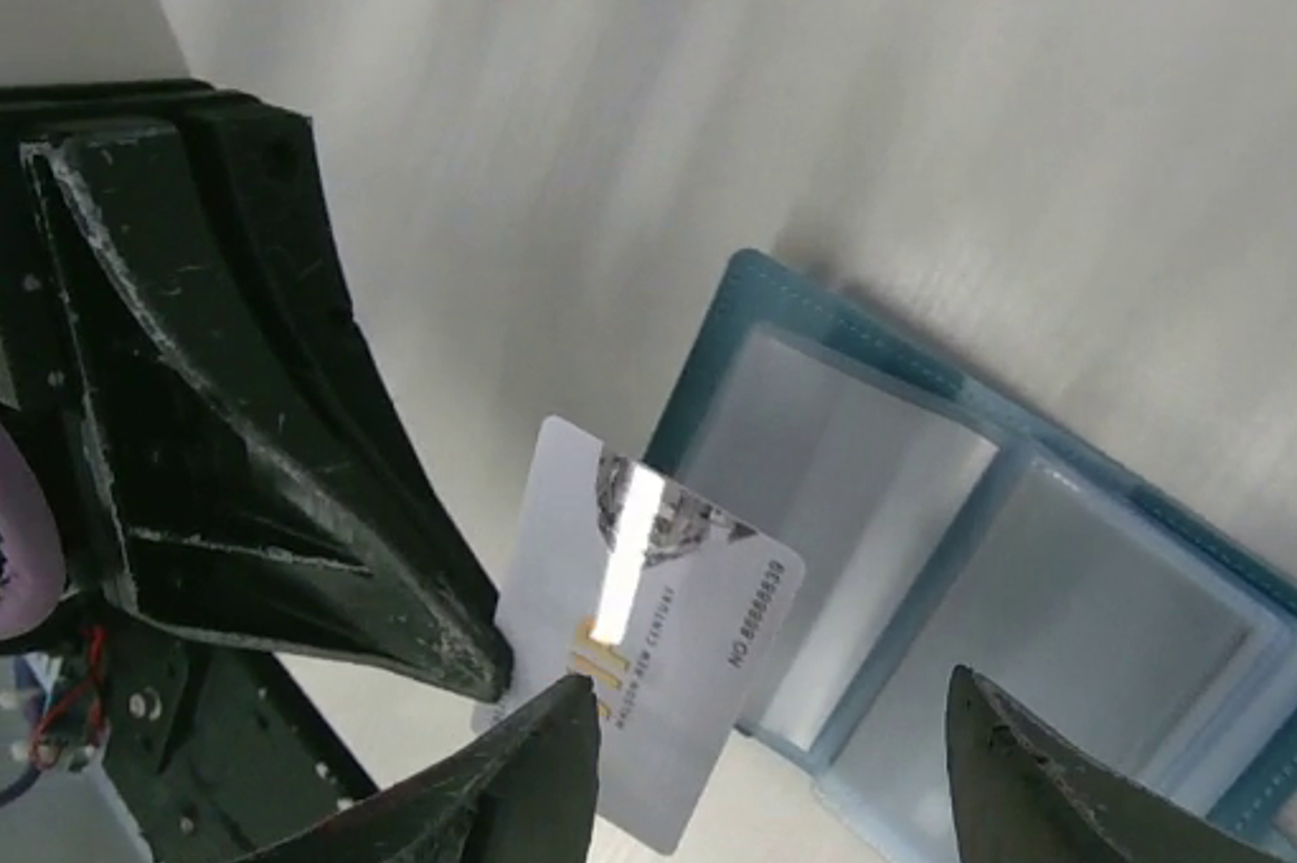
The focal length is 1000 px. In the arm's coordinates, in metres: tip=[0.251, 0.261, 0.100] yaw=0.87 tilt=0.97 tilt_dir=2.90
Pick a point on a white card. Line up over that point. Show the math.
White card: at (653, 635)
Going straight down, the gripper lands at: (964, 647)
Gap right in the picture ~ -0.038 m
Gap up in the picture ~ 0.005 m
Picture right, in the arm's axes = (cos(yaw), sin(yaw)) = (cos(0.87), sin(0.87)) = (0.645, 0.764)
Picture up, in the arm's axes = (-sin(yaw), cos(yaw)) = (-0.764, 0.645)
Move = gap right * picture right + gap up * picture up = -0.038 * (0.645, 0.764) + 0.005 * (-0.764, 0.645) = (-0.028, -0.026) m
Goal = tip + move = (0.251, 0.261) + (-0.028, -0.026) = (0.223, 0.235) m
Length of the move = sqrt((-0.028)**2 + (-0.026)**2) = 0.038 m
Lined up to begin with (within 0.02 m)? 0.038 >= 0.02, so no
